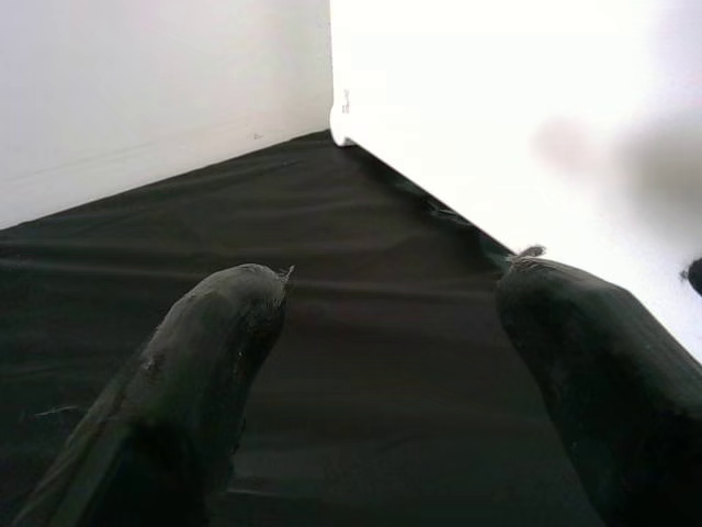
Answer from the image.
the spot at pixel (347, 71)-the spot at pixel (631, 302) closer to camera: spot at pixel (631, 302)
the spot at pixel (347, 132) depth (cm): 56.9
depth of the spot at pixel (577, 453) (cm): 7.2
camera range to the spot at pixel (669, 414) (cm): 5.7
